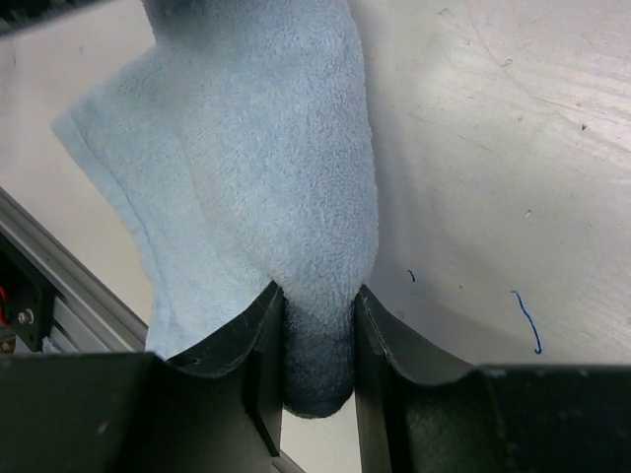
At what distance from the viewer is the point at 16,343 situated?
0.362 metres

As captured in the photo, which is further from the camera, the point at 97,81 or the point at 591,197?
the point at 97,81

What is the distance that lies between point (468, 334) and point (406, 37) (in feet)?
0.378

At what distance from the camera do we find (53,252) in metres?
0.313

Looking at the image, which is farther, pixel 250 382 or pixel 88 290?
pixel 88 290

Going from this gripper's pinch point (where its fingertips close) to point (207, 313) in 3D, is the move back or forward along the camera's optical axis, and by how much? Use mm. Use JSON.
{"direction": "forward", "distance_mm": 47}

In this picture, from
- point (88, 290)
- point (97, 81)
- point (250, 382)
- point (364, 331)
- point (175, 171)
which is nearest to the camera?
point (250, 382)

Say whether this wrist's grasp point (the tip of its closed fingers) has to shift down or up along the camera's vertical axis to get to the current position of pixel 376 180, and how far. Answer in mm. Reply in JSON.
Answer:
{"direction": "up", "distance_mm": 43}

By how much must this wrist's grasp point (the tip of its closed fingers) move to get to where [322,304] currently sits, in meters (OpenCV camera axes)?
(0.001, 0.002, -0.024)

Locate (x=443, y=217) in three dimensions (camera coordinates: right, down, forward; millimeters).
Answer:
(46, -10, 147)

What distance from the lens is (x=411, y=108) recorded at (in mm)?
147

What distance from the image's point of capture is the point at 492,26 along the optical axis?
129mm

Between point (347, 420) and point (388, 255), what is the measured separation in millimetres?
85

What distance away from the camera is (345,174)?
0.138 meters

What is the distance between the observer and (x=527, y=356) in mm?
139

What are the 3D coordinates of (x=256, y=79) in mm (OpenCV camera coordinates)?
(-26, -65, 153)

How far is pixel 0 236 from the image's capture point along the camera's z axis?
1.141ft

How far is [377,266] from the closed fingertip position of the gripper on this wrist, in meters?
0.030

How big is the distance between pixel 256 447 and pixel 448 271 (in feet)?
0.336

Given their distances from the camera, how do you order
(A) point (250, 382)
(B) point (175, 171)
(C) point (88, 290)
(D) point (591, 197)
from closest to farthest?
(A) point (250, 382)
(D) point (591, 197)
(B) point (175, 171)
(C) point (88, 290)

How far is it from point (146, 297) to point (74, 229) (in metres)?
0.093

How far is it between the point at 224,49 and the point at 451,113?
0.096 m

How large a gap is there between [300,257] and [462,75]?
0.283 feet

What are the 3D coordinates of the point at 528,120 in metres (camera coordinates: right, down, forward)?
(0.068, -0.041, 0.128)

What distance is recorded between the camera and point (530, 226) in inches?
5.21

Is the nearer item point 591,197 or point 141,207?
point 591,197

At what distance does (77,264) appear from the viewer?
29.7 centimetres
